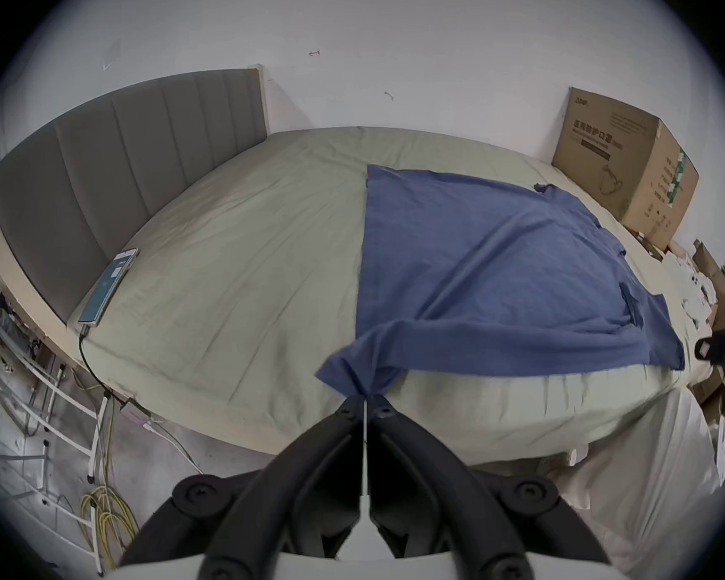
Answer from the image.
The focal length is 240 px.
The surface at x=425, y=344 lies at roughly 18 cm from the camera.
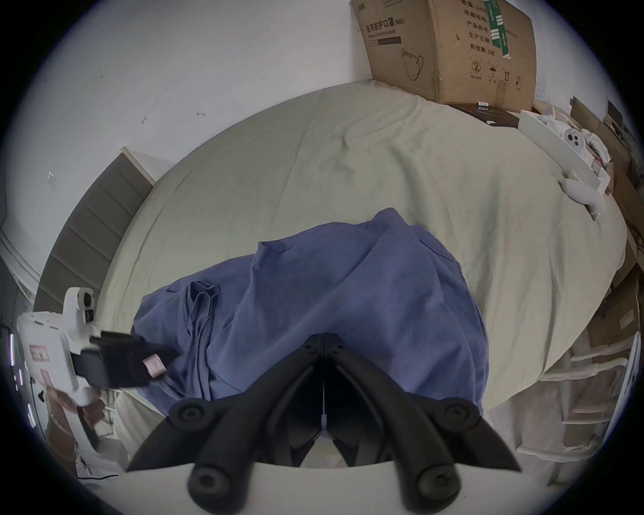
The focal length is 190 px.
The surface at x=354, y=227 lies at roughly 19 cm from the camera.
